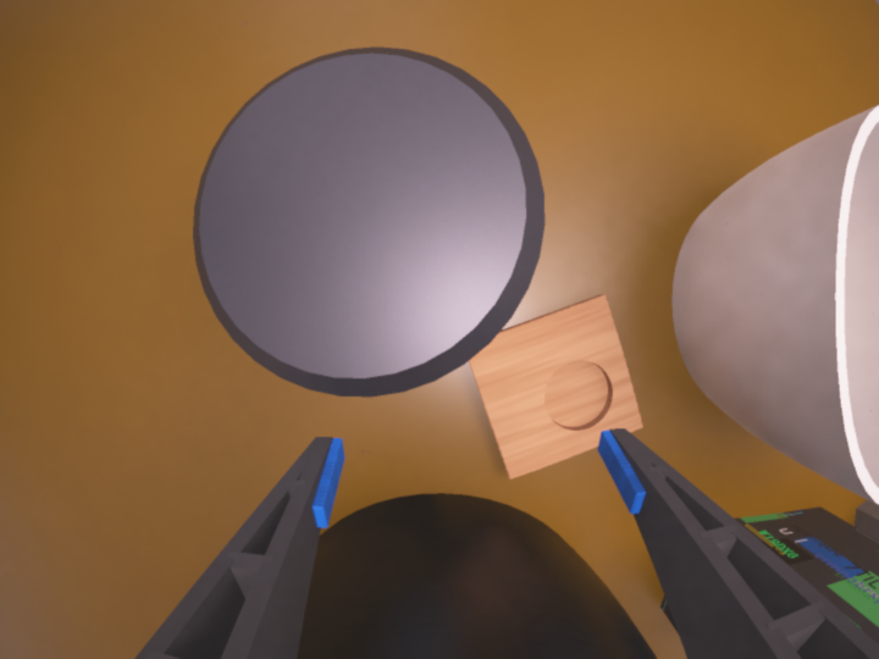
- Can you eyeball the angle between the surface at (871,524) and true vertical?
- Approx. 0°.
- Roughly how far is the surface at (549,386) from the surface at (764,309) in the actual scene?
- Approx. 10.0cm.
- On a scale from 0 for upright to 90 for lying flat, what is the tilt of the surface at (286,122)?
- Approx. 90°.
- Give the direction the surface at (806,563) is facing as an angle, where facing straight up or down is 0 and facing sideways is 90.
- Approx. 90°.
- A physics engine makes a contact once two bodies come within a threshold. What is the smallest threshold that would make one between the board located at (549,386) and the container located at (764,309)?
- Approx. 2.9cm.
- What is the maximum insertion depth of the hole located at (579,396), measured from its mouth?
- Approx. 0.6cm.
